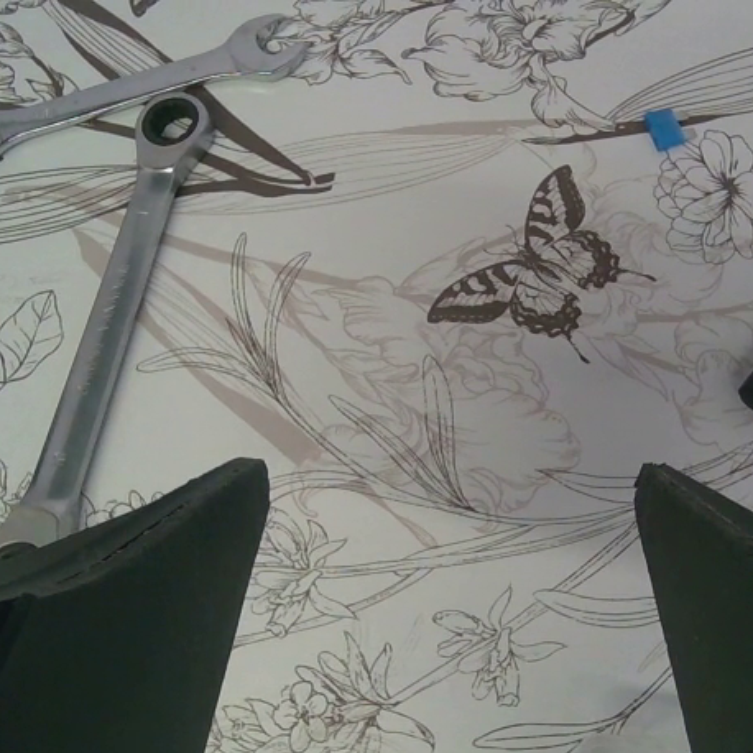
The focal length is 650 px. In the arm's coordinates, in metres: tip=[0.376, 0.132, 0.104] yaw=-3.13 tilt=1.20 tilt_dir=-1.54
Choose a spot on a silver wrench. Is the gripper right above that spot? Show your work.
Silver wrench: at (45, 517)
Where the gripper would land: (457, 528)
Offset right in the picture ≈ -0.152 m
Offset up in the picture ≈ 0.003 m
Picture right, in the arm's axes = (cos(yaw), sin(yaw)) = (cos(-3.13), sin(-3.13)) = (-1.000, -0.012)
Picture up, in the arm's axes = (-sin(yaw), cos(yaw)) = (0.012, -1.000)
Move = offset right × picture right + offset up × picture up = -0.152 × (-1.000, -0.012) + 0.003 × (0.012, -1.000) = (0.152, -0.001) m
Target = tip + move = (0.376, 0.132) + (0.152, -0.001) = (0.528, 0.131) m
Distance to move = √(0.152² + (-0.001)²) = 0.152 m
Lined up (within 0.02 m)? 0.152 ≥ 0.02, so no
